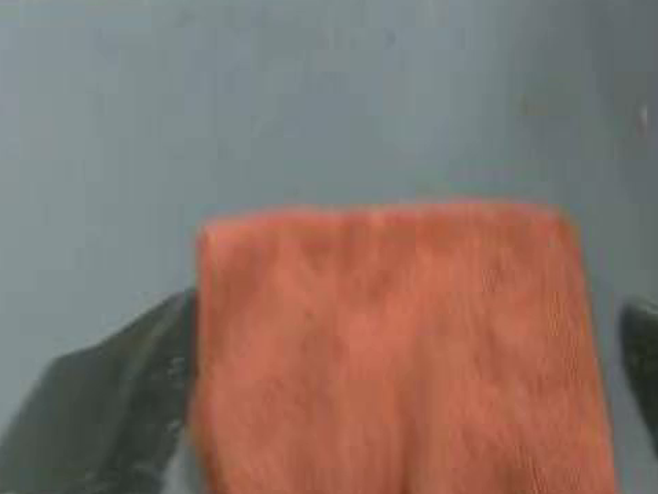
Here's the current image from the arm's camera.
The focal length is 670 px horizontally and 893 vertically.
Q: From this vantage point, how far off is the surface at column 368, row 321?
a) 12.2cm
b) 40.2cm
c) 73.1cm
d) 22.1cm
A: d) 22.1cm
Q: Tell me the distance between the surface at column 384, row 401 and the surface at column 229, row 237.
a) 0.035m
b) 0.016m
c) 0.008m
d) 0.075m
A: d) 0.075m
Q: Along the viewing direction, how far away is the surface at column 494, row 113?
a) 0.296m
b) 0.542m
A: a) 0.296m
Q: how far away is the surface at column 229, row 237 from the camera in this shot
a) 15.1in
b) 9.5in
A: b) 9.5in
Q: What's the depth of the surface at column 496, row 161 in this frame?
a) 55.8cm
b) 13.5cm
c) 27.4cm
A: c) 27.4cm
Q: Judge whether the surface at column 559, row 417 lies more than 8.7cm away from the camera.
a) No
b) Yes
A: b) Yes
